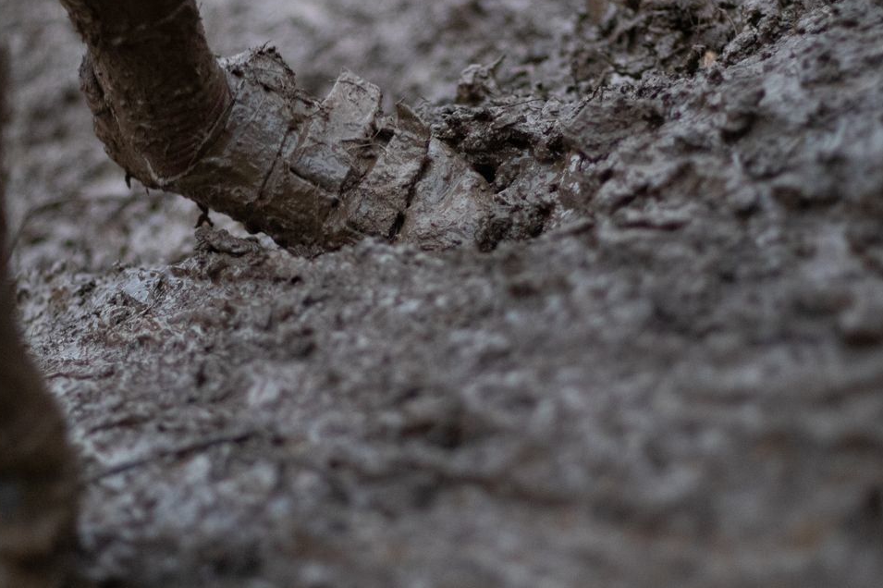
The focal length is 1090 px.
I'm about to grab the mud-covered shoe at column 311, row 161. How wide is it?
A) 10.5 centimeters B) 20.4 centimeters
A
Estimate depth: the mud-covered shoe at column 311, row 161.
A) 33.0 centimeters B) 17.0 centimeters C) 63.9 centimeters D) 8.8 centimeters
C
